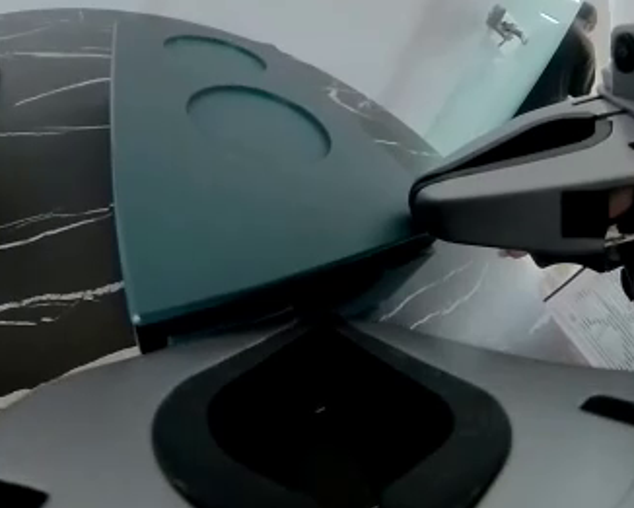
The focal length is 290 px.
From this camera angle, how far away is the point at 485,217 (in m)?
0.102

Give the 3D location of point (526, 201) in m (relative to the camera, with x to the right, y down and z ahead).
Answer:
(0.072, -0.015, 0.088)

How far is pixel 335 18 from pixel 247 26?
221 mm

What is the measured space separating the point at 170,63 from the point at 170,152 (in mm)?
81

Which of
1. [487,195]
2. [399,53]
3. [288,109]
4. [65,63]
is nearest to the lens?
[487,195]

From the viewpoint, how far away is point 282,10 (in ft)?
1.523

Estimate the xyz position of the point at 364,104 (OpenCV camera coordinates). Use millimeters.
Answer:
(77, -234, 418)

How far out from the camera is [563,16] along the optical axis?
0.826 meters

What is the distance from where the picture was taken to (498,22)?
63.1 cm

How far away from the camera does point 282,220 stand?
11.8 cm

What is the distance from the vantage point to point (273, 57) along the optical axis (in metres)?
0.208

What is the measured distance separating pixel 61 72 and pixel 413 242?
1.131 ft

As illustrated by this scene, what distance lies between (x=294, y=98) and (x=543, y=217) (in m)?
0.152

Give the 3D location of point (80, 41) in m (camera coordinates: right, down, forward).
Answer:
(-0.295, -0.236, 0.235)

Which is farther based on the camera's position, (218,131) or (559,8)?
(559,8)

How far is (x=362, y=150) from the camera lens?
0.519ft

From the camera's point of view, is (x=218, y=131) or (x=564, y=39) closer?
(x=218, y=131)

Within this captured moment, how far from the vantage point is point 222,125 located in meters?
0.132

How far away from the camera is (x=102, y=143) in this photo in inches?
6.91

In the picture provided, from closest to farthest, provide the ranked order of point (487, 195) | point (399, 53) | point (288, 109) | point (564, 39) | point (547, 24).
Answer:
point (487, 195) < point (288, 109) < point (399, 53) < point (547, 24) < point (564, 39)

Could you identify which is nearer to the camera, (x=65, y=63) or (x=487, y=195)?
(x=487, y=195)

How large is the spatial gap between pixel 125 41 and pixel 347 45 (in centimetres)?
65.1

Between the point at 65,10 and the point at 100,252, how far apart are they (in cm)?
46.9
